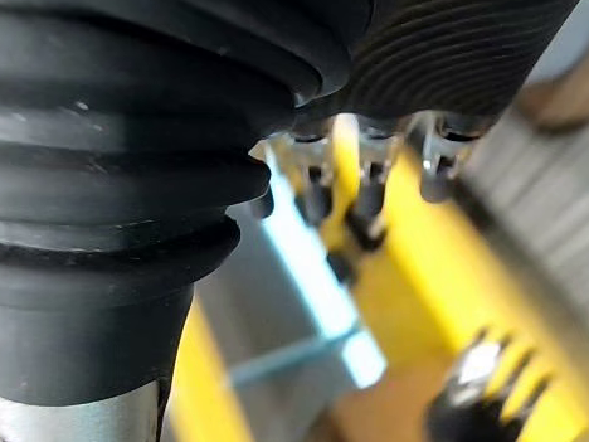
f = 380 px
<question>i need the depth for the spot at (224, 18)
Give it in m. Return JSON.</question>
<answer>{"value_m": 0.050}</answer>
<question>Does the spot at (471, 43) fall at a range of less than 0.053 meters from the camera? Return JSON.</question>
<answer>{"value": false}</answer>
<question>0.036 meters: is the spot at (497, 39) farther than that from the camera? Return JSON.</question>
<answer>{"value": true}</answer>
